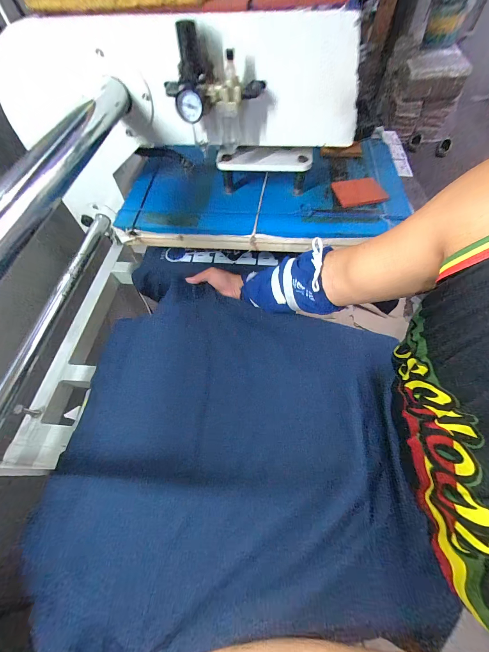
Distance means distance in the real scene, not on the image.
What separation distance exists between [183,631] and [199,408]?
0.891 feet

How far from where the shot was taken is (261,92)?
406 millimetres

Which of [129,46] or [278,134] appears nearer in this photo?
[129,46]

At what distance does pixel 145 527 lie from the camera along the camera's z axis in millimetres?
375

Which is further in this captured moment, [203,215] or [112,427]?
[203,215]

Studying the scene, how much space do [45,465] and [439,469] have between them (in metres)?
0.668

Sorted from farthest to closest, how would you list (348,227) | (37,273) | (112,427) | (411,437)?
(37,273) > (348,227) > (112,427) > (411,437)

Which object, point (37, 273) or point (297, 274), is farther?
point (37, 273)

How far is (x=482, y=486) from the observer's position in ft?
0.614

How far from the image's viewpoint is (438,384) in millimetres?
251

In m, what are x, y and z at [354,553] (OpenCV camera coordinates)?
(0.152, 0.314, 0.353)

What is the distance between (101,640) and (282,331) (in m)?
0.501

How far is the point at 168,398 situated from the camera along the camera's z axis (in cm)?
47.5

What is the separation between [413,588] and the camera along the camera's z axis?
0.326 m

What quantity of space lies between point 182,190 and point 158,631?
2.363ft

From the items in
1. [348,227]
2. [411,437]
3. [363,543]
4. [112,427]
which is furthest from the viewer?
[348,227]

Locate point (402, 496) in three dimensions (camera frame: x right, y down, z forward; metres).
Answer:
(0.236, 0.255, 0.381)

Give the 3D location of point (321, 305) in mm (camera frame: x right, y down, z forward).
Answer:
(128, -34, 424)

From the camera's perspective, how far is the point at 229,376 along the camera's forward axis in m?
0.501

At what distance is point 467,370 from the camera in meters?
0.211

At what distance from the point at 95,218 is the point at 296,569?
82.2cm

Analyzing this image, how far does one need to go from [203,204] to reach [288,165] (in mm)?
189

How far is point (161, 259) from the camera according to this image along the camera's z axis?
25.55 inches
